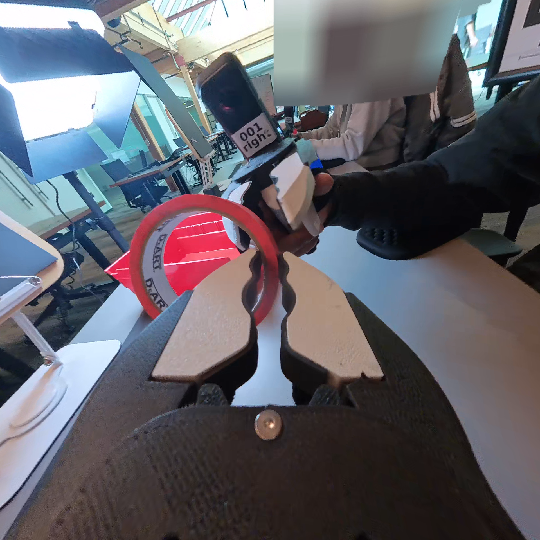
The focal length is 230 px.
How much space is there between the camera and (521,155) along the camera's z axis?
279 mm

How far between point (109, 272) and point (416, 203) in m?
0.555

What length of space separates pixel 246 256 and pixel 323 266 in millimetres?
321

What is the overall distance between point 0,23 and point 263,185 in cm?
41.5

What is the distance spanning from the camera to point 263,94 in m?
2.142

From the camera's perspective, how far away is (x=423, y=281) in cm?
32.5

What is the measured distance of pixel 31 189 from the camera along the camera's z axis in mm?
4091

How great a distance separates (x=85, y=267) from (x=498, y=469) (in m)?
3.812

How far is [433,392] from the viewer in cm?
6.0

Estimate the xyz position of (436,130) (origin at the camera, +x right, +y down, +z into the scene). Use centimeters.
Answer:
(63.5, -53.0, 86.1)

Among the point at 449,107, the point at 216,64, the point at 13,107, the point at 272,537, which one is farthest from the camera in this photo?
the point at 449,107

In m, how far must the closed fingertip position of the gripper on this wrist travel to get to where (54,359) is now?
0.481

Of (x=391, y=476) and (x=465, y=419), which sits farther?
(x=465, y=419)

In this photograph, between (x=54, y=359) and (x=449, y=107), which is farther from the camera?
(x=449, y=107)

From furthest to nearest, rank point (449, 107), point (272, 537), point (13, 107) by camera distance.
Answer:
point (449, 107) > point (13, 107) > point (272, 537)

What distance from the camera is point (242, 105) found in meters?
0.209

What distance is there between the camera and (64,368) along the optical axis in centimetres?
39.9

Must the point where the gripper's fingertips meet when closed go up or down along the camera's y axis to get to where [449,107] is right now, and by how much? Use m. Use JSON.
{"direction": "up", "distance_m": 0.575}

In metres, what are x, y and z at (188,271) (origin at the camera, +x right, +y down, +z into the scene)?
(-0.136, 0.003, 0.378)

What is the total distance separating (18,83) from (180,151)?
3.978 m

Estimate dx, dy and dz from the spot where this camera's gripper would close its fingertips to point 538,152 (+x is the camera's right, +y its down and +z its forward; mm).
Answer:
(318, -130, 124)

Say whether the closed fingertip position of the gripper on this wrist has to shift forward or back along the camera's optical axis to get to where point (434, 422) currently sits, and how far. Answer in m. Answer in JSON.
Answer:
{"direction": "back", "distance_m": 0.090}

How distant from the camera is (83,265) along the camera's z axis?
3.031 m

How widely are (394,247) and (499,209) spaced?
152 millimetres

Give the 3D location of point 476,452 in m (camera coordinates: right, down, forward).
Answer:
(0.163, 0.144, 0.179)

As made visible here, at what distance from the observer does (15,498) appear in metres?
0.253

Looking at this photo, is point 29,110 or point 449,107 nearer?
point 29,110
